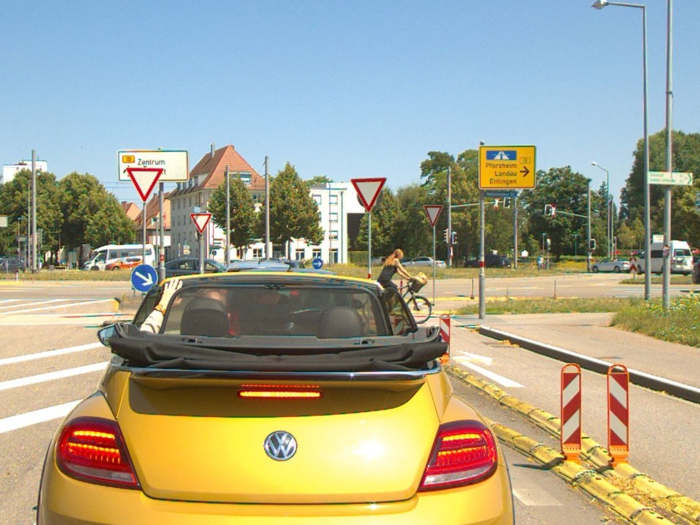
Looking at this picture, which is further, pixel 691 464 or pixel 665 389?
pixel 665 389

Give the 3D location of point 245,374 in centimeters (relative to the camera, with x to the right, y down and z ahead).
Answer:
(-36, 37, 335)

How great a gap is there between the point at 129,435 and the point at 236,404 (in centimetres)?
41

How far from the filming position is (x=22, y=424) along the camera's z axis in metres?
8.98

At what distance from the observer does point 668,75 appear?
2137 cm

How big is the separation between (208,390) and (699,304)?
18590 mm

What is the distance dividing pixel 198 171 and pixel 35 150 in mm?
47226

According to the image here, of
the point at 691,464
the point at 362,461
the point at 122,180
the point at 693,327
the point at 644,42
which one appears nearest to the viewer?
the point at 362,461

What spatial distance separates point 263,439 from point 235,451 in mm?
118

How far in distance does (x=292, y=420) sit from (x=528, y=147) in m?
23.5

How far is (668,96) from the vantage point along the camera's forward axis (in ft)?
70.3

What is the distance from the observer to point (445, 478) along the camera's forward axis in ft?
11.1

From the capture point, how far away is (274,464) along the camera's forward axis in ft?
10.5

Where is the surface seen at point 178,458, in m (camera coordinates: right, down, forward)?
(-0.57, 0.62, 3.19)

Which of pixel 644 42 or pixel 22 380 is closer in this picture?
pixel 22 380

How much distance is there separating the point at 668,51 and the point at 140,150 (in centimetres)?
1288

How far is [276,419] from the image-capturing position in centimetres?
336

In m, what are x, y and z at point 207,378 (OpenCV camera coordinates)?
(-0.48, 0.38, 3.28)

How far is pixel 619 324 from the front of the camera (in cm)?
2144

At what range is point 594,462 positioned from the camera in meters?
7.67

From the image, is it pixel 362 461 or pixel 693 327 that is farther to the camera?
pixel 693 327

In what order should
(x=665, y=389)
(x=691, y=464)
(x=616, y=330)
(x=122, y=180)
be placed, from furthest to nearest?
(x=122, y=180) → (x=616, y=330) → (x=665, y=389) → (x=691, y=464)

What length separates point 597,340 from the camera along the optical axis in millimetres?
17726
